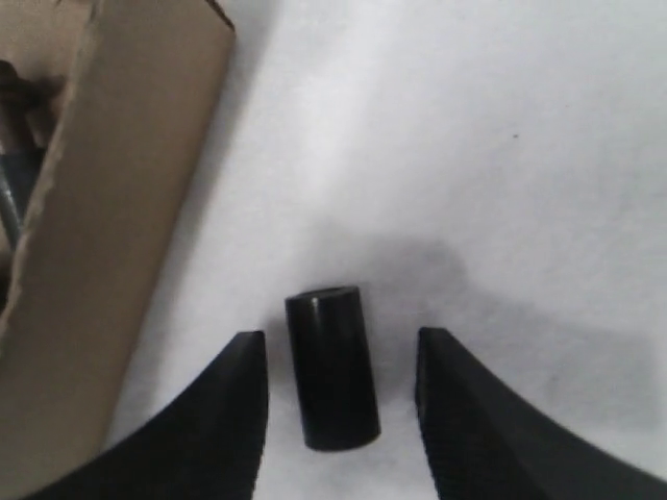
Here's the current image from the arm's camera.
Estimate depth: pixel 453,188. I need it in cm. Digits only.
12.7
What's the depth of pixel 546,178 in this frame? I need it in cm. Digits only.
12.5
What's the straight distance from pixel 453,188 over to pixel 461,113? I need it in cm. Digits only.
1.9
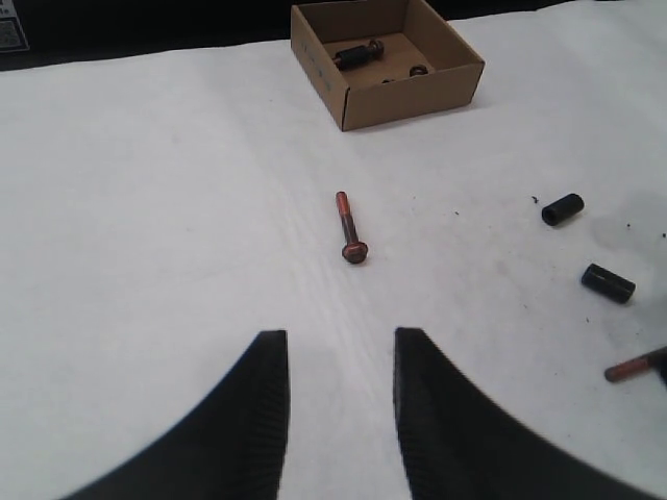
Estimate depth: pixel 62,430. I need it in cm. Digits only.
29.7
What's the depth of pixel 476,47 in this frame? I need it in cm. Digits only.
62.0
What's the straight distance from pixel 476,47 over to pixel 626,61? I need it in cm. Digits only.
18.4
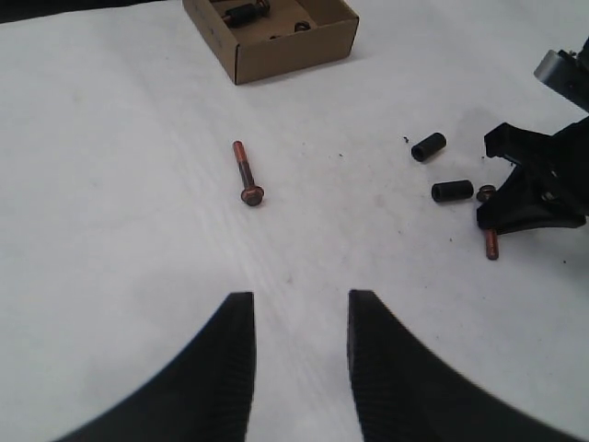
Estimate depth: pixel 10,274. I need it in cm. Digits only.
32.4
What's the depth of pixel 214,108 in this frame? I need it in cm. Digits only.
45.5
What's the straight distance from pixel 454,183 over to pixel 340,192? I need it in cm. Digits only.
10.6
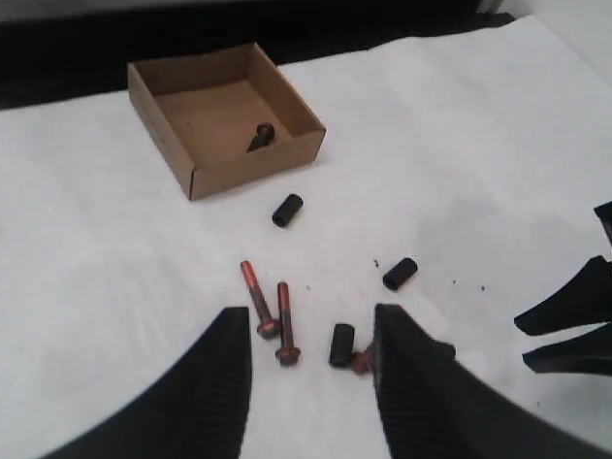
Estimate depth: pixel 172,408. I need it in cm. Digits only.
7.5
What's the depth of pixel 473,361 in this frame? I need it in cm. Digits only.
46.1
What's the straight distance from pixel 480,278 over to pixel 547,179? I need it in cm. Digits only.
21.7
